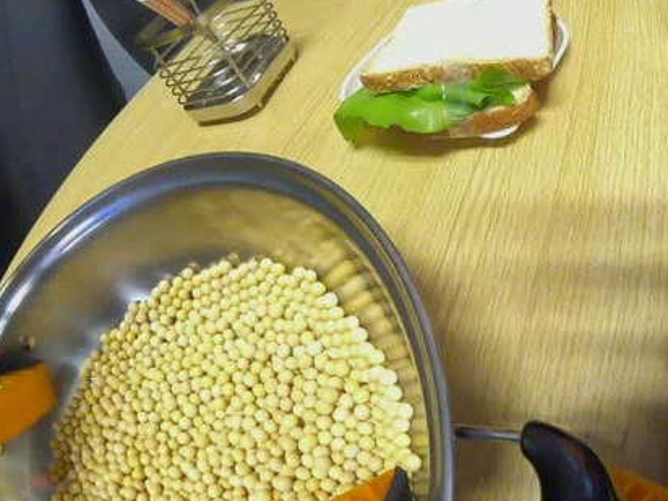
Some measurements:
the table seen at x=584, y=206 depth value:
23 cm
the surface at x=219, y=265 depth from viewpoint:
26 cm
more distant: the surface at x=221, y=42 or the surface at x=64, y=232:
the surface at x=221, y=42
closer to viewer the surface at x=550, y=193 vs the surface at x=586, y=334:
the surface at x=586, y=334
distance camera to the surface at x=352, y=182:
31 cm
measured depth of the surface at x=647, y=64:
27 cm
